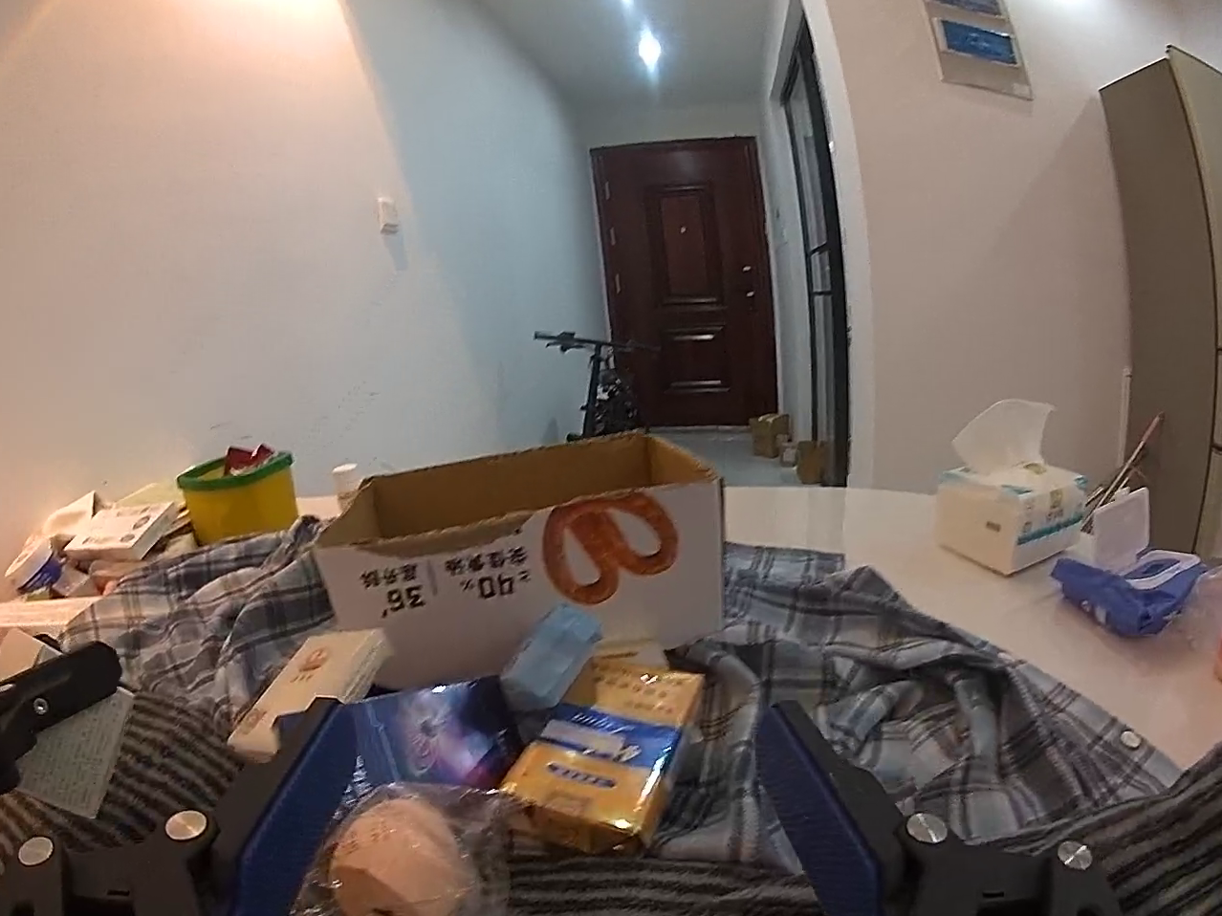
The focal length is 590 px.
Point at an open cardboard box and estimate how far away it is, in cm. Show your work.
Location: (525, 550)
Edges: (326, 591), (722, 527)
Span in pixels = sqrt((722 - 326)**2 + (591 - 527)**2) = 401 px
True span ~ 20.7 cm
Distance = focal length * true span / span in pixels = 590 * 20.7 / 401 = 30.5 cm
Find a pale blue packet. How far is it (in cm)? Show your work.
Location: (554, 660)
Edges: (524, 643), (575, 679)
Span in pixels = sqrt((575 - 524)**2 + (679 - 643)**2) = 62 px
True span ~ 2.5 cm
Distance = focal length * true span / span in pixels = 590 * 2.5 / 62 = 23.8 cm
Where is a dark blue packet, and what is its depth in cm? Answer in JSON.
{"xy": [429, 731], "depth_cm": 21.9}
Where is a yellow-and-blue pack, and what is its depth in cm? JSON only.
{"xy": [601, 770], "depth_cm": 19.5}
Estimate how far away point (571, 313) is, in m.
3.13
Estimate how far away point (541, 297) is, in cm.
260.5
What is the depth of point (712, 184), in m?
3.44
